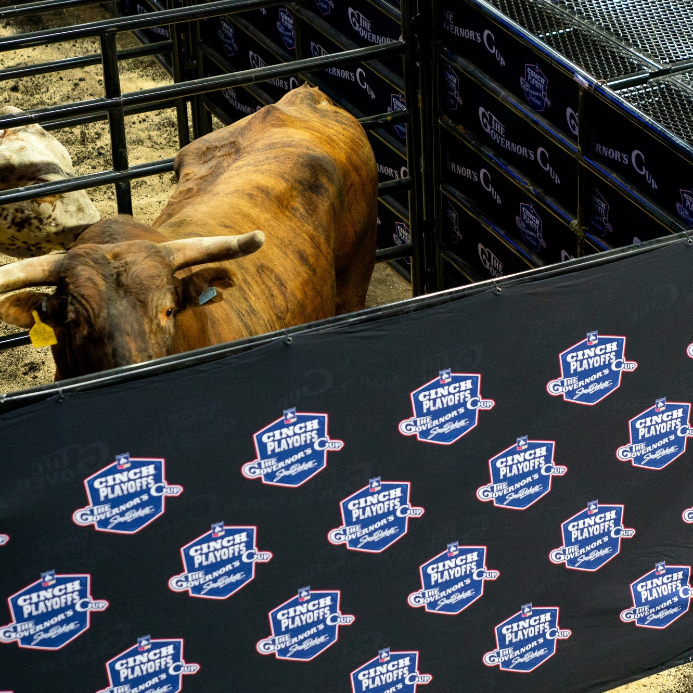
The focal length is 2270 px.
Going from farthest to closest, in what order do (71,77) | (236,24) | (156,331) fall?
(71,77)
(236,24)
(156,331)

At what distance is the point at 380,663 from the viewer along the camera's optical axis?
24.2ft

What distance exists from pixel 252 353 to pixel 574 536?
6.30 ft

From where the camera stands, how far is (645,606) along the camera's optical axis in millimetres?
8117

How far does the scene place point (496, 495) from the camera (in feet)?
23.5

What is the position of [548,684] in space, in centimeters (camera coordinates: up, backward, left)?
(-121, -808, -72)

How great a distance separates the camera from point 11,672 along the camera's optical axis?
6.24m

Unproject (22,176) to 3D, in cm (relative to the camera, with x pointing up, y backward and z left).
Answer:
(94, -1249, 178)

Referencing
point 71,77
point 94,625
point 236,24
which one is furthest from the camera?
point 71,77

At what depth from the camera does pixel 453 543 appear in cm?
720

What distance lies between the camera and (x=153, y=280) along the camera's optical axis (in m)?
8.30

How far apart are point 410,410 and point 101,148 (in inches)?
471

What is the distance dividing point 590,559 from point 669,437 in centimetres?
51

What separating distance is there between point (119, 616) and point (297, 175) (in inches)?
194

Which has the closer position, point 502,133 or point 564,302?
point 564,302

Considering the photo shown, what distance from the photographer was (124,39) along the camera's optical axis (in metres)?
22.7

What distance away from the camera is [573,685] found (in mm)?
8162

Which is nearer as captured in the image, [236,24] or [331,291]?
[331,291]

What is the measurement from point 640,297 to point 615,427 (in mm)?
546

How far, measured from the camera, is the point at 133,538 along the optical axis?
619 cm

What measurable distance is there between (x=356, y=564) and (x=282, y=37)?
8.49 metres

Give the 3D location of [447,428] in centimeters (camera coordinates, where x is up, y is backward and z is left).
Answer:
(-25, -680, -30)
